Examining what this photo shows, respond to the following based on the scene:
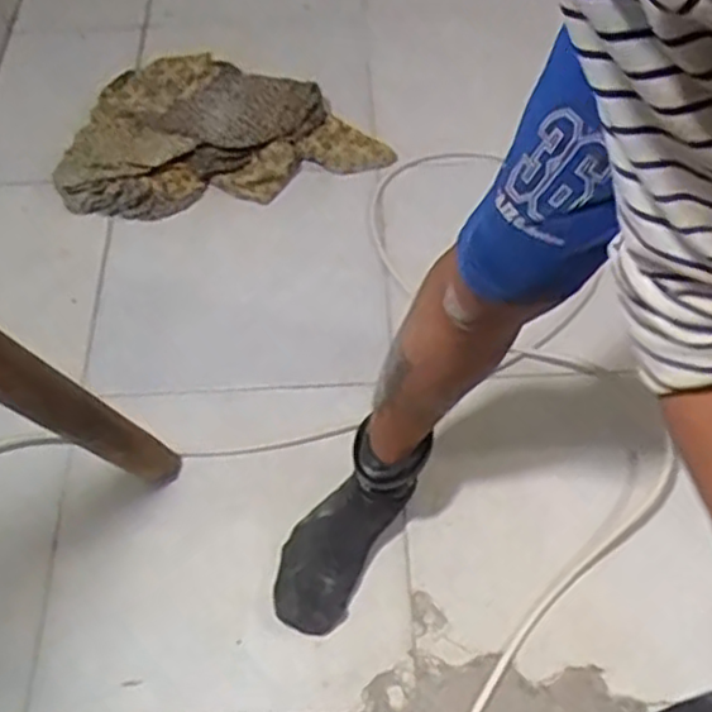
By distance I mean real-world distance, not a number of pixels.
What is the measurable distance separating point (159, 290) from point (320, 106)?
40.4cm

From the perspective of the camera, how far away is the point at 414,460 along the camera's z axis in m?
0.853

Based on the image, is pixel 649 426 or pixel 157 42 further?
pixel 157 42

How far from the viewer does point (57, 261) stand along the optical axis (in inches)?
47.09

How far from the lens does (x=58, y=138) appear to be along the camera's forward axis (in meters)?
1.805

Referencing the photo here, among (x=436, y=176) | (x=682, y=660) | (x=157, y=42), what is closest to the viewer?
(x=682, y=660)

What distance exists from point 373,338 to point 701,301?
0.757 metres

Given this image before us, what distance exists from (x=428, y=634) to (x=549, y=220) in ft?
1.656

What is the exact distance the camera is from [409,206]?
4.118ft

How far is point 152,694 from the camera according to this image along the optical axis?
847 millimetres

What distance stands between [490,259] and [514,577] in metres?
0.446

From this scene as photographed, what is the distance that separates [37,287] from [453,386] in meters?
0.713

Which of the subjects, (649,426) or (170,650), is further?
(649,426)

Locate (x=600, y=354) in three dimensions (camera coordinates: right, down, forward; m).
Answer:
(0.311, -0.001, 1.060)

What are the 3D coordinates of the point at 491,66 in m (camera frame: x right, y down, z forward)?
(0.254, -0.544, 1.576)

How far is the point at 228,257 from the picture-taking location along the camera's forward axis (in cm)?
116.7

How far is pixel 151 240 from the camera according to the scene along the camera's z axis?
1.221 m

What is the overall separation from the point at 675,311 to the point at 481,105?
4.003 ft

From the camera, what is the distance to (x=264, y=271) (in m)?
1.145

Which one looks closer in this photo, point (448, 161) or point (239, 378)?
point (239, 378)

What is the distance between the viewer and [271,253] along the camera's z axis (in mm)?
1160

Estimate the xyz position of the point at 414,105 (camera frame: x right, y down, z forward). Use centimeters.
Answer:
(10.1, -43.5, 145.4)

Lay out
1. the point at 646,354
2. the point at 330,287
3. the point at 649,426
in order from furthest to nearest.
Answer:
the point at 330,287 → the point at 649,426 → the point at 646,354
